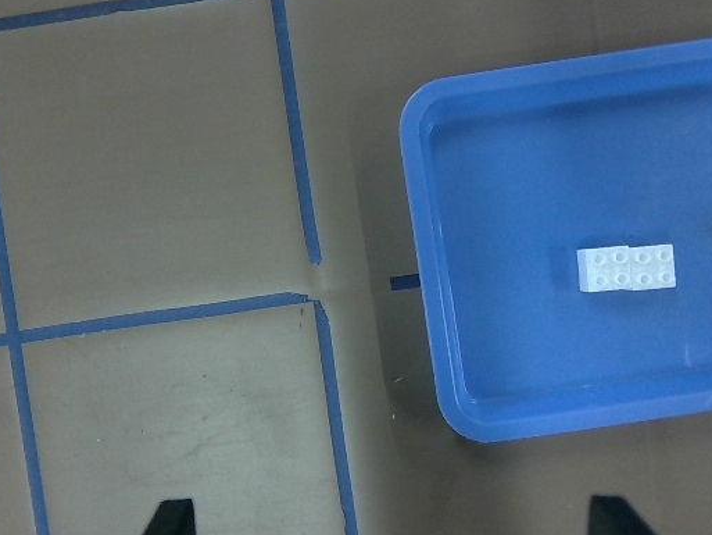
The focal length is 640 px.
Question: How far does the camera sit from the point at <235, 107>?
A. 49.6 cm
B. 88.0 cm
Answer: A

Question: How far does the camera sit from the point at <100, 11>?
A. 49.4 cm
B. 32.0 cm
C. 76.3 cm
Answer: A

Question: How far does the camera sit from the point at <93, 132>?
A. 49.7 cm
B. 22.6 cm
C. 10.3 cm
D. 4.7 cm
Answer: A

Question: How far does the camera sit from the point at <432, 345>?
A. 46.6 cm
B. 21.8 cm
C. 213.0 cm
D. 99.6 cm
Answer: A

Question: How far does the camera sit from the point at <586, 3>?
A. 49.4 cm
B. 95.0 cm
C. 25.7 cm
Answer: A

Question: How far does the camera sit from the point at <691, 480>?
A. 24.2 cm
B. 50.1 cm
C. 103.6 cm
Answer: B

